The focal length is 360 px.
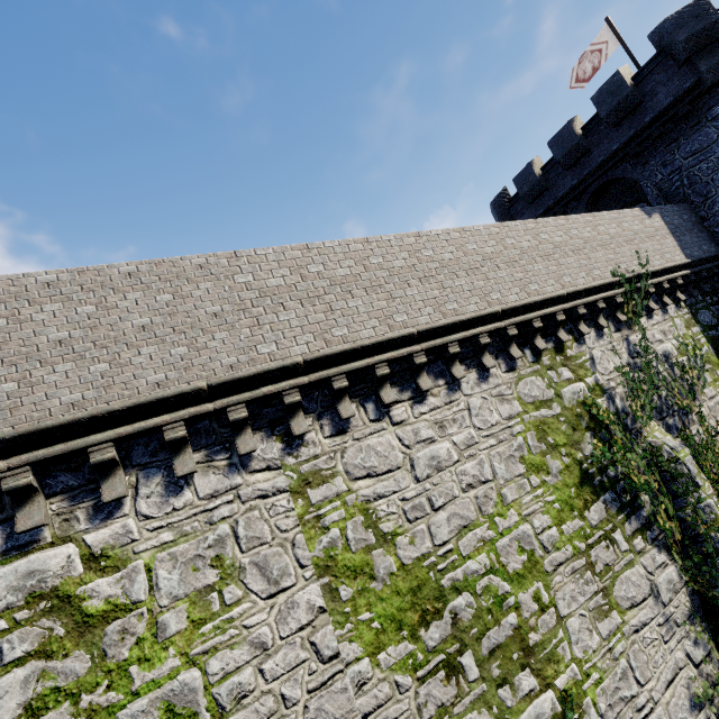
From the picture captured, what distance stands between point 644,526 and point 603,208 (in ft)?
56.0

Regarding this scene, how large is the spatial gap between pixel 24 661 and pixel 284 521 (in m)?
3.62

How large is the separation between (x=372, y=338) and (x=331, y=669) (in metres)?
5.77

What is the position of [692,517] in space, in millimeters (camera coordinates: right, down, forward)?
(8643, 4096, 9328)

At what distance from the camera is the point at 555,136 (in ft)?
61.1

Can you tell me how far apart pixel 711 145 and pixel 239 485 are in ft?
69.5

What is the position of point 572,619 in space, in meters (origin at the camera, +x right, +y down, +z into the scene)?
(4.52, 5.52, 7.64)

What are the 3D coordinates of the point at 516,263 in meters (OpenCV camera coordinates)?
(4.37, -2.68, 10.02)

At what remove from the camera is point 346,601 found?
623 centimetres

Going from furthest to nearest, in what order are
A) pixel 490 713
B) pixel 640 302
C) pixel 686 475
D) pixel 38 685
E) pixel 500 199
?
pixel 500 199 > pixel 640 302 > pixel 686 475 > pixel 490 713 > pixel 38 685

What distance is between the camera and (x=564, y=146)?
1834 centimetres

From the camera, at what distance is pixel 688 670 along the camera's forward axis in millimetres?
8250

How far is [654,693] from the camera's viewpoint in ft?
25.4

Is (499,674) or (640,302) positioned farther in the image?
(640,302)

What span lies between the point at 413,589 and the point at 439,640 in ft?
3.21

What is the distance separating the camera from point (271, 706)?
5.41 meters

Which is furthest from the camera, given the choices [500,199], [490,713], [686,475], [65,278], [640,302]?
[500,199]

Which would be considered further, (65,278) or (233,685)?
(65,278)

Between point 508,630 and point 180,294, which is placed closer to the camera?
point 180,294

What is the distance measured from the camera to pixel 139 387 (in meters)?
5.73

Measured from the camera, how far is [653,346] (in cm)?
1191

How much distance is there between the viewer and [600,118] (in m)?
17.1

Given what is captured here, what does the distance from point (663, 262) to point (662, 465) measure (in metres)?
7.63
